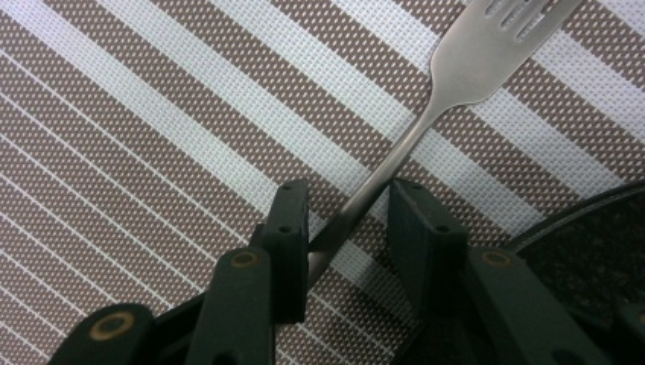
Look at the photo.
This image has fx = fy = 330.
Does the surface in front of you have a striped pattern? Yes, the surface is covered in brown and white stripes.
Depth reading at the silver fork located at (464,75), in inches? 4.0 inches
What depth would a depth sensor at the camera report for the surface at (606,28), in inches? 3.8 inches
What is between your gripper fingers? The handle of a metal fork is between your gripper fingers.
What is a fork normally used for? A fork is normally used for picking up and eating food.
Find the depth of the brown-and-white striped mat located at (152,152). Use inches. 4.5 inches
